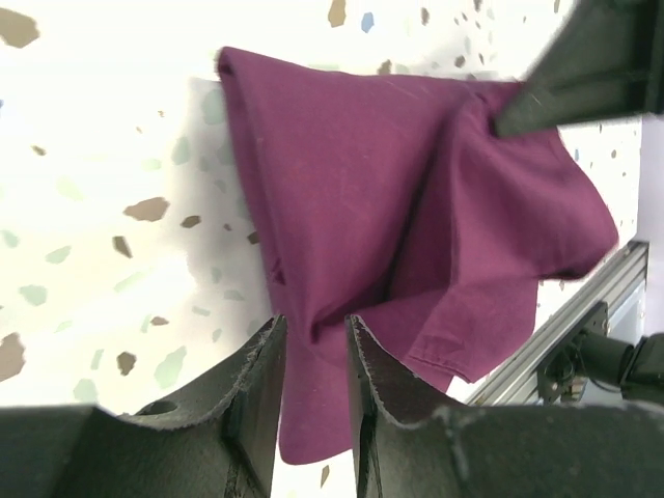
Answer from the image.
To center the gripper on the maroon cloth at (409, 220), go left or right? right
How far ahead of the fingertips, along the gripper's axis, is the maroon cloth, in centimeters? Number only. 9
